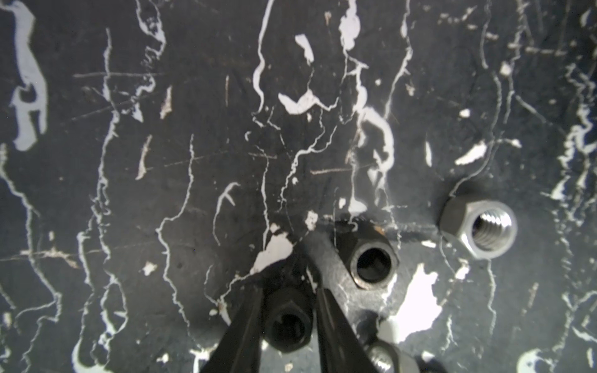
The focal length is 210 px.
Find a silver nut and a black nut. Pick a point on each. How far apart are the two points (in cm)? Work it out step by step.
Silver nut: pixel (490, 236), depth ≈ 9.0 cm
Black nut: pixel (289, 308), depth ≈ 9.5 cm
Gap in the image plane ≈ 9.3 cm
Depth gap = 9.5 - 9.0 = 0.5 cm
Total distance = sqrt(gap in the image plane^2 + depth gap^2) = sqrt(9.3^2 + 0.5^2) = 9.3 cm
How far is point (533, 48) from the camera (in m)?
0.088
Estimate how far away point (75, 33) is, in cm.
7.8
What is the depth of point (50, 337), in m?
0.093
